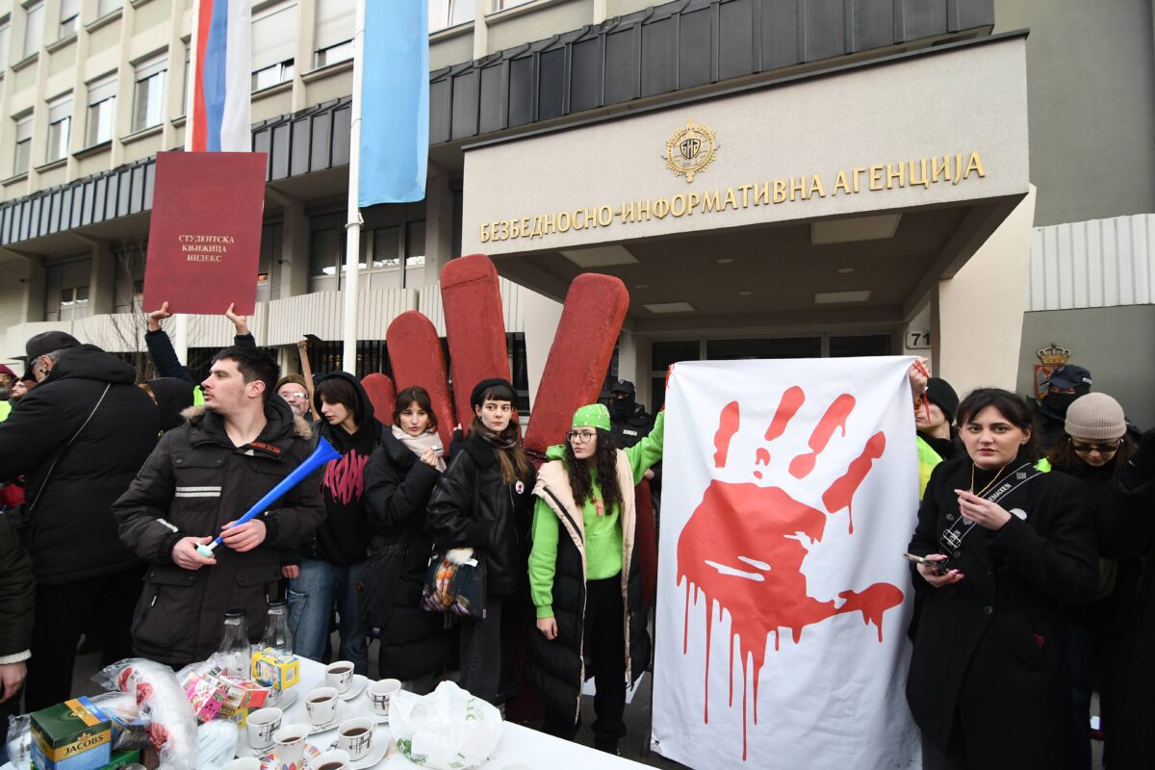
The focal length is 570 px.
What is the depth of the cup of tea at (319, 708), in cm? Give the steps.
Opposite edges: (321, 687), (321, 725)
Physical size: about 11.3 cm
Apparent size = 725 - 687 = 38 px
Distance from the camera = focal length * physical size / apparent size = 570 * 11.3 / 38 = 169.5 cm
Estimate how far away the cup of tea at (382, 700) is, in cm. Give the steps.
Opposite edges: (384, 678), (384, 717)
Physical size: about 11.6 cm
Apparent size = 717 - 678 = 39 px
Distance from the camera = focal length * physical size / apparent size = 570 * 11.6 / 39 = 169.5 cm
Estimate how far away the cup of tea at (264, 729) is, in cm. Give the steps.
Opposite edges: (263, 707), (263, 751)
Physical size: about 11.9 cm
Apparent size = 751 - 707 = 44 px
Distance from the camera = focal length * physical size / apparent size = 570 * 11.9 / 44 = 154.2 cm
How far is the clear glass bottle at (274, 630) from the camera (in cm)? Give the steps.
Opposite edges: (285, 601), (275, 650)
Physical size: about 17.0 cm
Apparent size = sqrt((285 - 275)^2 + (650 - 601)^2) = 50 px
Distance from the camera = focal length * physical size / apparent size = 570 * 17.0 / 50 = 193.8 cm
